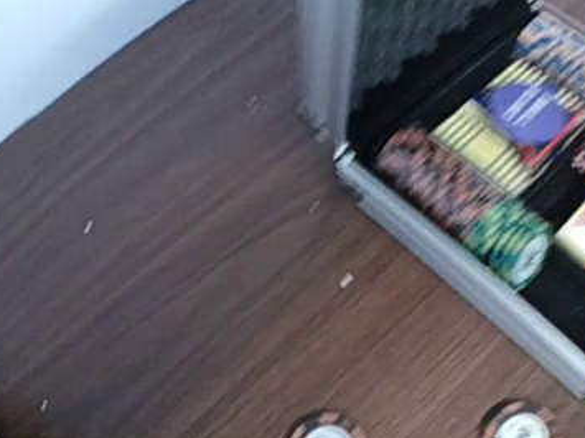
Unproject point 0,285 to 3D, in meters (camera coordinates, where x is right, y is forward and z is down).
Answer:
(-0.205, 0.351, 0.043)

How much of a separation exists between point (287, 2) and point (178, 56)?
0.331ft

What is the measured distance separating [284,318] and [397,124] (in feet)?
0.425

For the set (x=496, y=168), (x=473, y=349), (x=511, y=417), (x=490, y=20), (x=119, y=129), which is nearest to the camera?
(x=511, y=417)

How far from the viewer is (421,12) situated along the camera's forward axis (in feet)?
0.937

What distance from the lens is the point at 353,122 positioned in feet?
1.035

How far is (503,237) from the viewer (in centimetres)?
27.0

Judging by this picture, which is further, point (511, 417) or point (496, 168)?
point (496, 168)

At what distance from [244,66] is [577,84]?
23.8 cm

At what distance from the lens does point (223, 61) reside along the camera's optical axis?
418 millimetres

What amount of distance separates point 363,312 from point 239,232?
0.092 m

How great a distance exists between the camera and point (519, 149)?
12.03 inches

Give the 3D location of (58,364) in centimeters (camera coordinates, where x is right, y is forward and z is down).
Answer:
(-14.6, 31.6, 8.8)

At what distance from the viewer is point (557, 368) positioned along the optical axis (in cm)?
25.9

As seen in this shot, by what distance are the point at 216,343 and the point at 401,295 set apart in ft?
0.356

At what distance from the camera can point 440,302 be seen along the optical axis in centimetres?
30.1

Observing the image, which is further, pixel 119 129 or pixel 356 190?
pixel 119 129

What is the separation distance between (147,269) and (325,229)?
0.113m

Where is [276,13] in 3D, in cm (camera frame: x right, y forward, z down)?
(-1.4, 43.8, -16.9)

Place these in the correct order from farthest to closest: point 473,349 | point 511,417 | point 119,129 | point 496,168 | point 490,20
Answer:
point 119,129 → point 490,20 → point 496,168 → point 473,349 → point 511,417

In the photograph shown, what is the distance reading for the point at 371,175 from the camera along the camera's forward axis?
317mm

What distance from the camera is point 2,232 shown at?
1.225 ft

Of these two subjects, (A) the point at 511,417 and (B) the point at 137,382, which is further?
(B) the point at 137,382
